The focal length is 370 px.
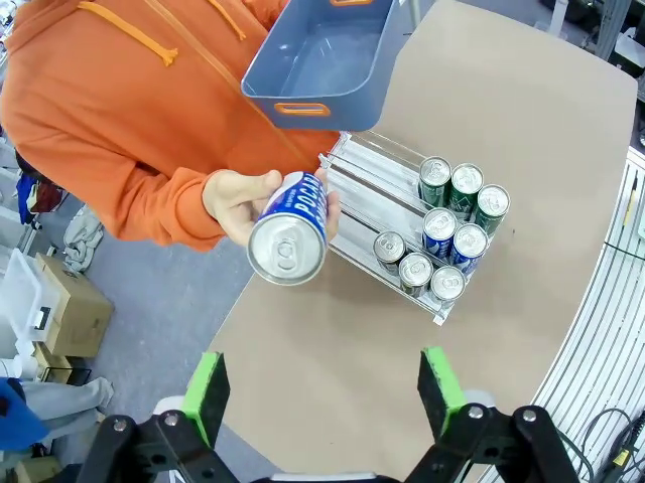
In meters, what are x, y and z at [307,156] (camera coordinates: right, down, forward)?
(-0.034, -0.182, 0.740)

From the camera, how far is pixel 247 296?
2.406 ft

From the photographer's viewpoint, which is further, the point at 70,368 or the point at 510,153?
the point at 70,368

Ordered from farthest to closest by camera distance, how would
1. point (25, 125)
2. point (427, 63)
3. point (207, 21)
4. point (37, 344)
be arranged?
1. point (37, 344)
2. point (427, 63)
3. point (207, 21)
4. point (25, 125)

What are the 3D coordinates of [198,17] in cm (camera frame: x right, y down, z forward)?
(-19.8, -35.5, 46.7)

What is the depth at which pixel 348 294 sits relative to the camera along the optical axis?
0.68 meters

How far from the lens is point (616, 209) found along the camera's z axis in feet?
2.25

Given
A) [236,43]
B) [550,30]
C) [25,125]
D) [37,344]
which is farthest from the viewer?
[37,344]

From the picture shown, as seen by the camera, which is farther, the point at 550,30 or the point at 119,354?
the point at 119,354

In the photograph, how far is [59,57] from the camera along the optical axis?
1.167 ft

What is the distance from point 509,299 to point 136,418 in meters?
1.98

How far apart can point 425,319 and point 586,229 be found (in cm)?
37.1

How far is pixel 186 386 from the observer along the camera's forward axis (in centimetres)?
166.7

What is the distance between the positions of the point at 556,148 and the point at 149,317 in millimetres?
1984

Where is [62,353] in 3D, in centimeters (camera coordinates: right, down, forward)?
(-147.3, 62.0, 159.9)

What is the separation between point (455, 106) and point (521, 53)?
25.6cm

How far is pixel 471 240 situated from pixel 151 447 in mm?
504

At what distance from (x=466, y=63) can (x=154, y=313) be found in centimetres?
186.1

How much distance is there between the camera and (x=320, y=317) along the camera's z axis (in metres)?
0.68

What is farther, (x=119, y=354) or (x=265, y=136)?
(x=119, y=354)

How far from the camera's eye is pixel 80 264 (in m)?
2.02

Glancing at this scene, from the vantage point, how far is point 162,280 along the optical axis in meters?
1.87

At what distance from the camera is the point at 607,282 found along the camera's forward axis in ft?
2.15
